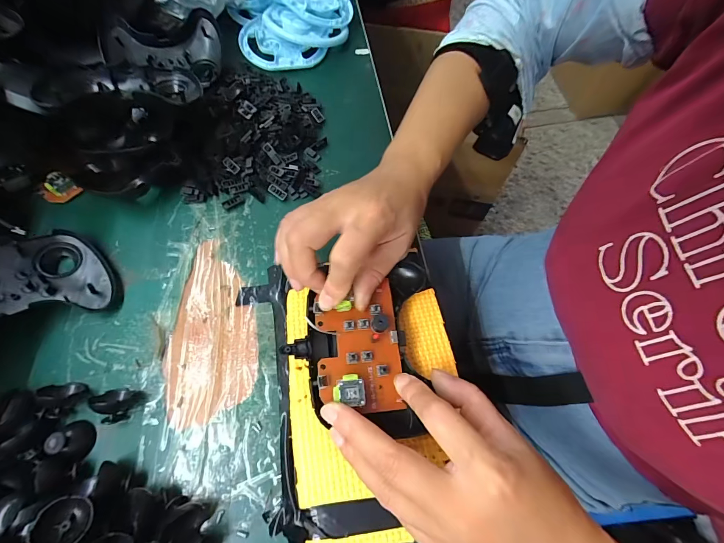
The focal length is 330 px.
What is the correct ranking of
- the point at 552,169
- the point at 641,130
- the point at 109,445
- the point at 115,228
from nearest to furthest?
1. the point at 641,130
2. the point at 109,445
3. the point at 115,228
4. the point at 552,169

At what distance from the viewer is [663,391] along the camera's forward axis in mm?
175

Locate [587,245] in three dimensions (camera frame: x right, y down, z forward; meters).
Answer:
(0.143, -0.017, 0.209)

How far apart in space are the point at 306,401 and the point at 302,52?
393mm

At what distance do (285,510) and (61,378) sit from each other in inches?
7.80

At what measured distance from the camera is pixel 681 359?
0.566 ft

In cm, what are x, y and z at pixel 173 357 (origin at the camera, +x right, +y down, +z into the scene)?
(-14.8, 6.7, 25.9)

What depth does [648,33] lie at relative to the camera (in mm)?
212

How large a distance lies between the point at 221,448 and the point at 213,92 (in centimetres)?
35.7

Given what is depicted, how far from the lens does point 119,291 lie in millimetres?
281

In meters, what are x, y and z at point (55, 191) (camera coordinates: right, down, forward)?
(-0.290, -0.076, 0.311)

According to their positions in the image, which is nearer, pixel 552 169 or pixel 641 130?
pixel 641 130

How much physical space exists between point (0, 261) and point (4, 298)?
0.031m

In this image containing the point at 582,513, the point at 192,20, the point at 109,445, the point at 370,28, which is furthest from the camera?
the point at 370,28

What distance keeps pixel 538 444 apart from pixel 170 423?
0.355m

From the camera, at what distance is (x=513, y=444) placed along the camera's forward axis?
0.187 meters

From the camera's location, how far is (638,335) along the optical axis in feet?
0.615

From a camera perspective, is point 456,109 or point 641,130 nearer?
point 641,130

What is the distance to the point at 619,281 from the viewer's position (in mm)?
193

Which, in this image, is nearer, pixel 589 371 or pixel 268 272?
pixel 589 371

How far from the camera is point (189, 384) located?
25.1 centimetres

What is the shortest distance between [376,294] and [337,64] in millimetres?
314

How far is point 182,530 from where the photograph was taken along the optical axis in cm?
20.5
